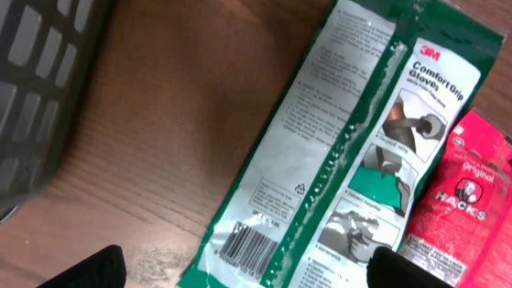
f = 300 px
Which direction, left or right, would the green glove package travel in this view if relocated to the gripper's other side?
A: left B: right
A
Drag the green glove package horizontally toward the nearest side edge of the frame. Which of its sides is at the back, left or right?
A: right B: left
B
